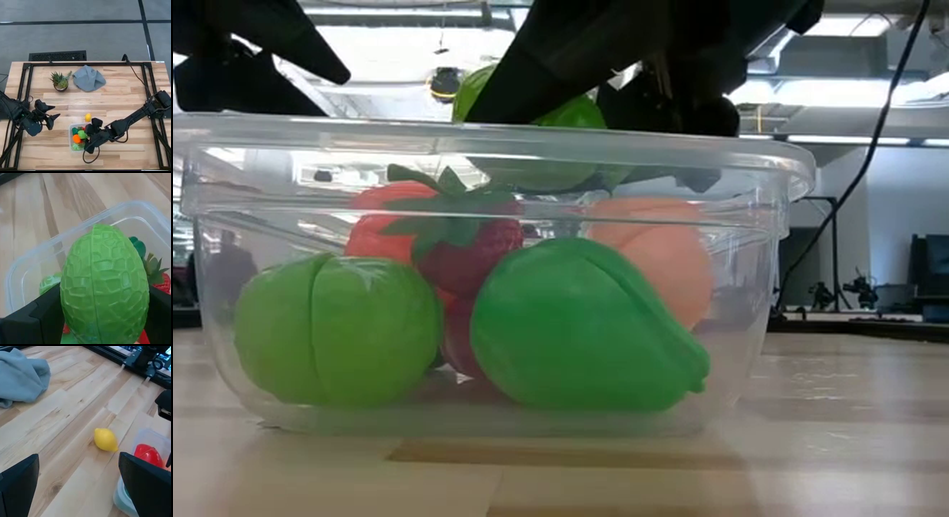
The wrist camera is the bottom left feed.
<question>For alignment with the lemon located at (105, 439), what lateral step should the arm take? (Unit: cm)</question>
<answer>7.4 right</answer>
<question>camera to the lemon located at (105, 439) distance pls
(Unit: cm) Leave out the unit.</question>
<answer>31.5</answer>
